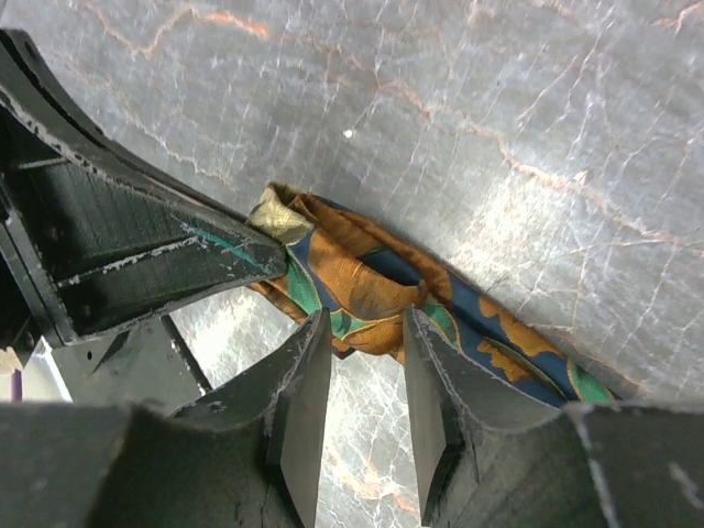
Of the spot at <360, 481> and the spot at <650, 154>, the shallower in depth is the spot at <650, 154>.
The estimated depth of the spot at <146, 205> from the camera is 0.168 meters.
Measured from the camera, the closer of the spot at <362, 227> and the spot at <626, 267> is the spot at <626, 267>.
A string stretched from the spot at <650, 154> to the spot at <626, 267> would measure 0.040 meters.
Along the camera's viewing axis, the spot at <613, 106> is 0.164 meters out.
